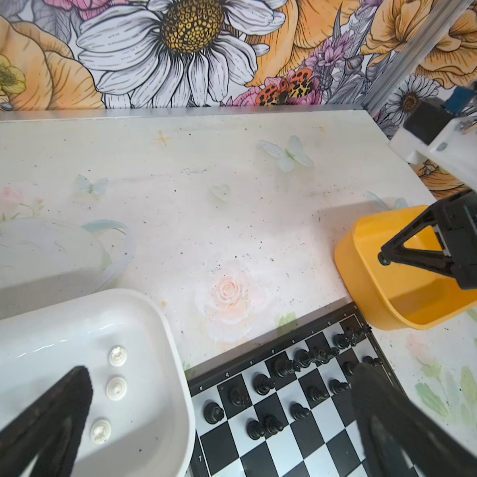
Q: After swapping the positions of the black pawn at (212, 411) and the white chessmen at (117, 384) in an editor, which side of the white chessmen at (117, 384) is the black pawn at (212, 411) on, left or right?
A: Left
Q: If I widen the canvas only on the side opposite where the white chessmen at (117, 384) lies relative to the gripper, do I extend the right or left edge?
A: Right
